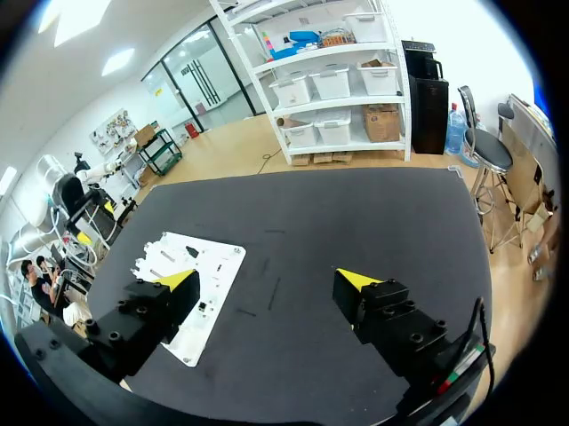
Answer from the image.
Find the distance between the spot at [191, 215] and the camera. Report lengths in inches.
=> about 20.1 inches
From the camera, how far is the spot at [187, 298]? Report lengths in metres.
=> about 0.086 metres
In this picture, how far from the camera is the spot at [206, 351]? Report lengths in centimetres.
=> about 23.0 centimetres
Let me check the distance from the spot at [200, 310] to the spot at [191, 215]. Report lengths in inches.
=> about 11.7 inches
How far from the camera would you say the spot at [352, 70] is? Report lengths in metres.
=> about 1.048 metres
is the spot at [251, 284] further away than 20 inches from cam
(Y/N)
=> N
